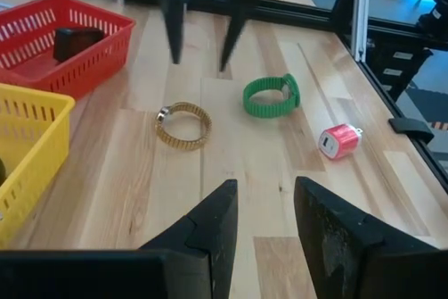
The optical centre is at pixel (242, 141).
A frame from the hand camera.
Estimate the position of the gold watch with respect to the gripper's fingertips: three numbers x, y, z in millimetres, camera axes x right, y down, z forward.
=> -64, -14, 179
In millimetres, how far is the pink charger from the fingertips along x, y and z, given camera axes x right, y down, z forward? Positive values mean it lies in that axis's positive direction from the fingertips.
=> 94, -23, 197
